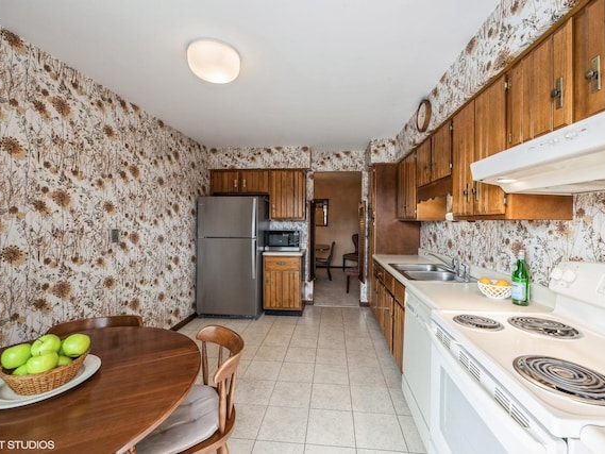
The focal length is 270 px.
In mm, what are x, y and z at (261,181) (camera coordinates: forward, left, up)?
(4078, 616, 682)

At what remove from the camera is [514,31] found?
1.27 meters

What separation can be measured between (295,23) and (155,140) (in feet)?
6.94

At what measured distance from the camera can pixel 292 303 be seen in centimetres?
383

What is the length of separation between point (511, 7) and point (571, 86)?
24.7 inches

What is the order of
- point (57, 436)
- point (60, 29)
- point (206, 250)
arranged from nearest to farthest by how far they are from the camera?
point (57, 436) → point (60, 29) → point (206, 250)

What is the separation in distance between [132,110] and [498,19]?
2.90m

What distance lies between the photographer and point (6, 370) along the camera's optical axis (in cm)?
93

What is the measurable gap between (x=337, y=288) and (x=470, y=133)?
429cm

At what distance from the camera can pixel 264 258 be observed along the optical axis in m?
3.89

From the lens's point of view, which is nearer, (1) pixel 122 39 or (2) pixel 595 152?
(2) pixel 595 152

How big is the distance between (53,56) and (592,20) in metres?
2.89

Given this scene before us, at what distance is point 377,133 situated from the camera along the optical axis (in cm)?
342

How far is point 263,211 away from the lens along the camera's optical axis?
12.8 ft

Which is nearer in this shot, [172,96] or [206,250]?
[172,96]

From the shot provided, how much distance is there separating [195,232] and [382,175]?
8.75 feet

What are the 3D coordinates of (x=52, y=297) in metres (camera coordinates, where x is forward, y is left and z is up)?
(1.86, 1.68, -0.47)

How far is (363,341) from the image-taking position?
2.99m

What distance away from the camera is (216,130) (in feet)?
11.0

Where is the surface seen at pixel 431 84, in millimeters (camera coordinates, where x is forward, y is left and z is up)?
(2179, -1039, 1149)

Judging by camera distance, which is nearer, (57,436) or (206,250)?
(57,436)

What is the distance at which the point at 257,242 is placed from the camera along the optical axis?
3.71 m

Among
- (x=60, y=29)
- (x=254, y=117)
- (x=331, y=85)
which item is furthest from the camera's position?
(x=254, y=117)
